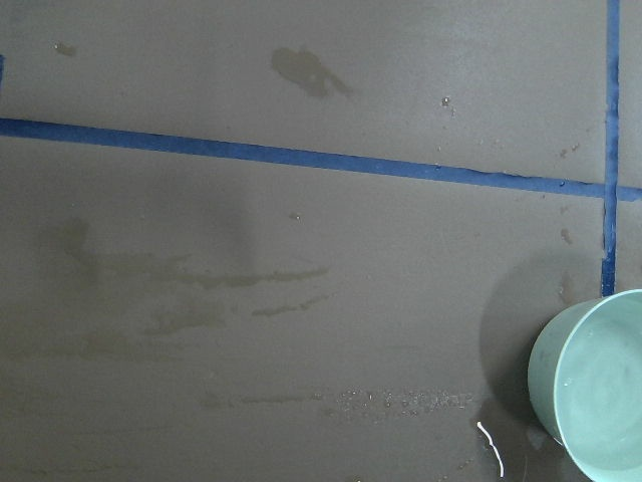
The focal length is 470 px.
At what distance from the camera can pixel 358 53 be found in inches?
11.68

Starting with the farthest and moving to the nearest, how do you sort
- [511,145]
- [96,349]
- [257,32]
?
1. [511,145]
2. [257,32]
3. [96,349]

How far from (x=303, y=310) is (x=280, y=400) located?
5.5 centimetres

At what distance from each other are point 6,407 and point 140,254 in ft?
0.357

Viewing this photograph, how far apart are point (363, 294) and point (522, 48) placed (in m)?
0.199

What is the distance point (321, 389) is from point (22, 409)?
0.548 ft

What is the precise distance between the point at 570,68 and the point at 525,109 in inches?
1.84

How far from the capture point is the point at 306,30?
0.957 feet

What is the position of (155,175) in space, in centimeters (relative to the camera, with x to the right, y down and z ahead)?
(-9.7, -4.0, 27.3)

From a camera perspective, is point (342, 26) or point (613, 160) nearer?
point (342, 26)

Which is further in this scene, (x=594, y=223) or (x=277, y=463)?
(x=594, y=223)

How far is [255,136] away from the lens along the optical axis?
28.4 centimetres

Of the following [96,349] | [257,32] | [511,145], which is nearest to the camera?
[96,349]

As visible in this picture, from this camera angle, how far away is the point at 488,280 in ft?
0.998

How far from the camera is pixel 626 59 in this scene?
12.94 inches

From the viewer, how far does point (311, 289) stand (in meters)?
0.285

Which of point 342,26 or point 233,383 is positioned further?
point 342,26

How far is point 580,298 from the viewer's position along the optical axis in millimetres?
315

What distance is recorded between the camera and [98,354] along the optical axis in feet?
0.865

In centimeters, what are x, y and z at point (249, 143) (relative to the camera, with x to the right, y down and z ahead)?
(-4.4, -6.1, 28.3)

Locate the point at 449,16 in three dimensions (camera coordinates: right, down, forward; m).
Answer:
(0.085, -0.150, 0.308)

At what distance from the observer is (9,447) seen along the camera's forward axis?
0.832 feet

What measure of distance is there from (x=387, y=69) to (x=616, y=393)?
0.847 feet
